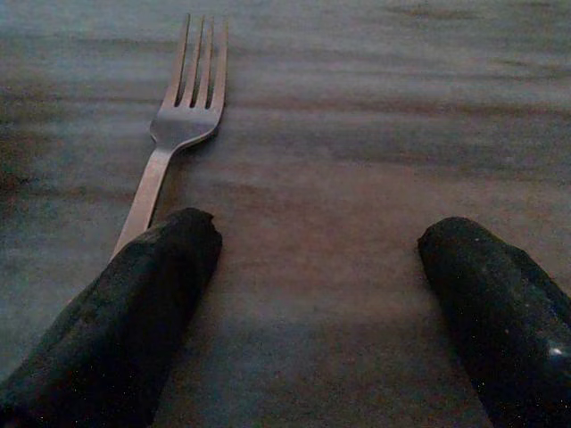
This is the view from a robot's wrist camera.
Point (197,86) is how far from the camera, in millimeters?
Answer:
Close to 141 millimeters.
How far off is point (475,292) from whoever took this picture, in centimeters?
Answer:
That's 7.0 centimeters.
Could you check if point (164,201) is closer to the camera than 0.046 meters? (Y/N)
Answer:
N.
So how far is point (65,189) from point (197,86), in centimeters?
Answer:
Looks like 6.1 centimeters.
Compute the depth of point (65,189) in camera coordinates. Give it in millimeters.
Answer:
Roughly 112 millimeters.
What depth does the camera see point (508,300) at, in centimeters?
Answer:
Approximately 6.3 centimeters.
